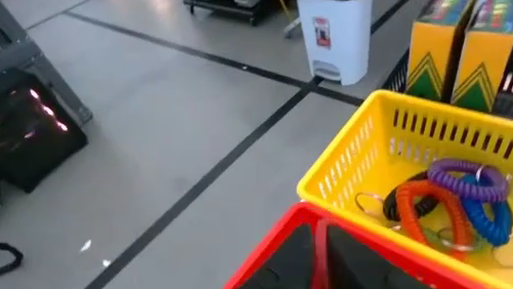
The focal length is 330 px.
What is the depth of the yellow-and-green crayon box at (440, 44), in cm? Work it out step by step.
True span ≈ 3.3 cm
Endpoints: (412, 37), (459, 50)
Span in the image = sqrt((459 - 412)^2 + (50 - 37)^2) = 49 px
Depth = focal length * true span / span in the image = 330 * 3.3 / 49 = 22.2 cm
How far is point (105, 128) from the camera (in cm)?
215.3
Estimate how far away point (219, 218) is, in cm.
149.9
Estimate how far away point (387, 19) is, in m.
2.397
